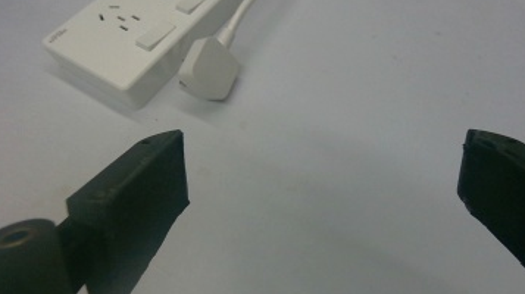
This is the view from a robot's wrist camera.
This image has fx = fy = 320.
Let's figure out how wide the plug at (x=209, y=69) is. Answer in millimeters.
36mm
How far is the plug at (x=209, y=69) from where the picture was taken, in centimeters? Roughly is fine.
22cm
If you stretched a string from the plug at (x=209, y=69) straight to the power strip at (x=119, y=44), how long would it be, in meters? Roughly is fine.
0.07m
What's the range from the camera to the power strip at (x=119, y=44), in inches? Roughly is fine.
9in
